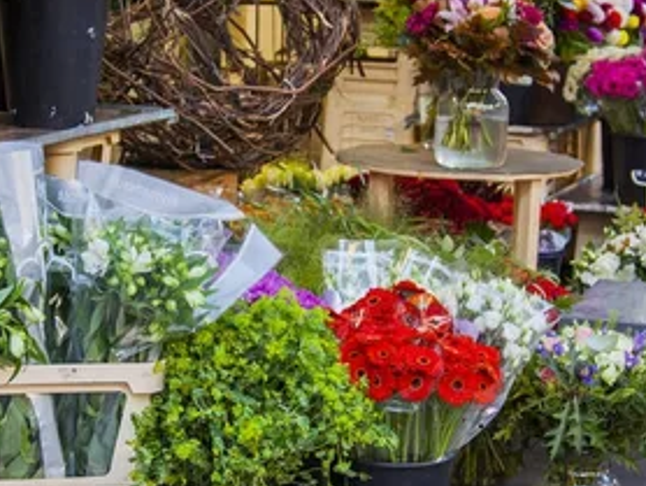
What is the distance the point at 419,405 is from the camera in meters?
3.86

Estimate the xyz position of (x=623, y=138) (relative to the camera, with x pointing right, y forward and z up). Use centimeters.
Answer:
(119, 697, 41)

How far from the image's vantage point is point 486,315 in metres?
4.04

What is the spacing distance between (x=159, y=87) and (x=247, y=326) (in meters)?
2.25

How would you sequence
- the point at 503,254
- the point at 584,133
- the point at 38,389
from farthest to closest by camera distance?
the point at 584,133
the point at 503,254
the point at 38,389

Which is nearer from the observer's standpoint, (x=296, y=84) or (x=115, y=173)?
(x=115, y=173)

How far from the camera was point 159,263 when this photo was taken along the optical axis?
3403mm

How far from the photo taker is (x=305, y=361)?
3.54 meters

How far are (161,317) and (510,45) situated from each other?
2.46m

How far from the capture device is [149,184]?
3644 millimetres

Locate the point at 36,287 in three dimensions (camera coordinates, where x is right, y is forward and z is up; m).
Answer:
(-0.56, 3.43, -0.09)

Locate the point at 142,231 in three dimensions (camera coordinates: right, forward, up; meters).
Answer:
(-0.35, 3.48, 0.02)

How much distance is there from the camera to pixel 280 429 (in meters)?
3.47

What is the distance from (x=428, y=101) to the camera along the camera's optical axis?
20.8 ft

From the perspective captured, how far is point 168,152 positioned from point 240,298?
2.32 metres

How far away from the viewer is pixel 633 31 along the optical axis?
737 centimetres

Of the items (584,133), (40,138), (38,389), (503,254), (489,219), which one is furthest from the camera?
(584,133)

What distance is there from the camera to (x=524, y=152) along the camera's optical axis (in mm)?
6169

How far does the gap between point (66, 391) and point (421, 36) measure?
2.58 m

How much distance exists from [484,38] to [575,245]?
1746 mm

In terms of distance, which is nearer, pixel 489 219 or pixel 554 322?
pixel 554 322

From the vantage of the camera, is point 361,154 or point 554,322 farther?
point 361,154

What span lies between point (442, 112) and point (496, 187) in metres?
1.46
